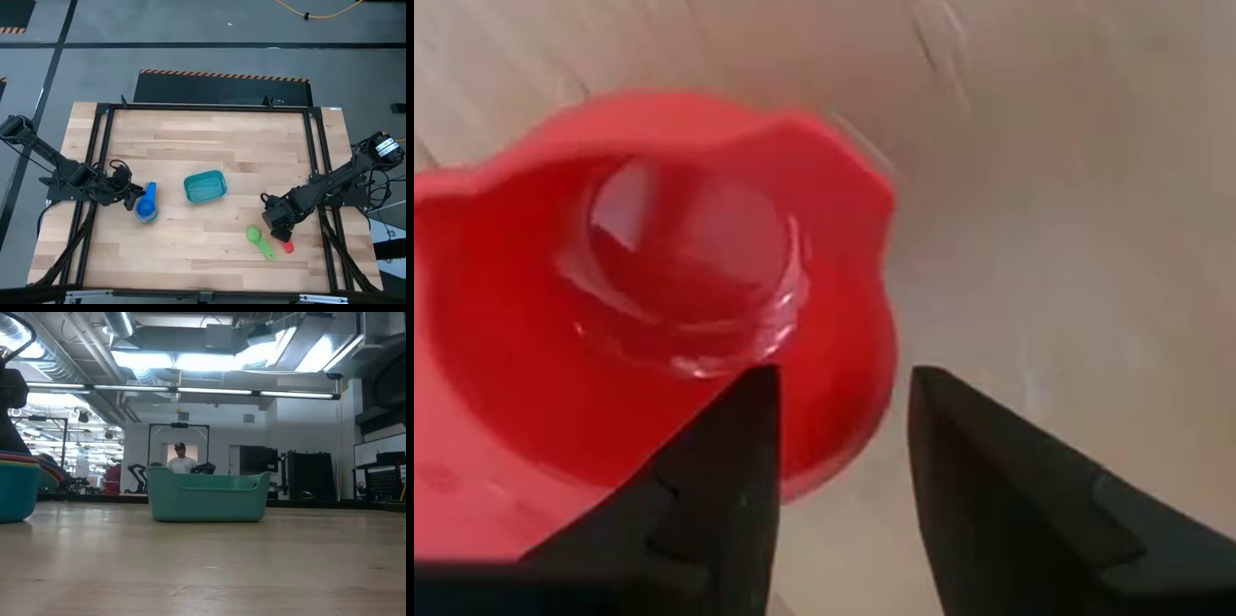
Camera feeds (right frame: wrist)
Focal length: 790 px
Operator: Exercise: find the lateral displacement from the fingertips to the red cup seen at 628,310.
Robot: left by 3.3 centimeters
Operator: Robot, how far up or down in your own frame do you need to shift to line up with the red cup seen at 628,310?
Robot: up by 0.4 centimeters
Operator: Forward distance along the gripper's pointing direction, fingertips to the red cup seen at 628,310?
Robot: 1.7 centimeters
